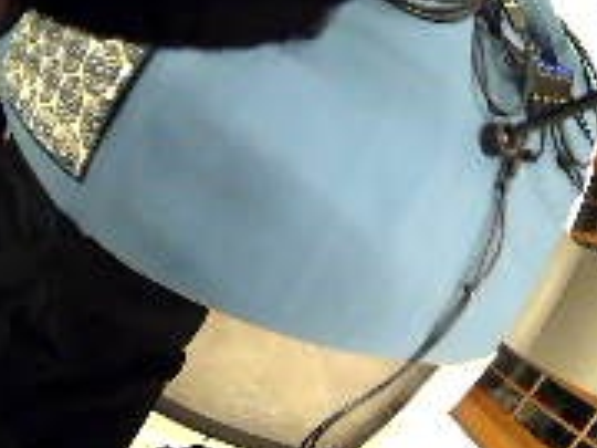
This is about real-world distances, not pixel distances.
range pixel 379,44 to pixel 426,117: 8 cm
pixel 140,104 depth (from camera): 18 cm
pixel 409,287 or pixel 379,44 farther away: Pixel 409,287
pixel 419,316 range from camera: 23 cm
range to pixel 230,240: 20 cm
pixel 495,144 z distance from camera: 19 cm
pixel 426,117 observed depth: 20 cm
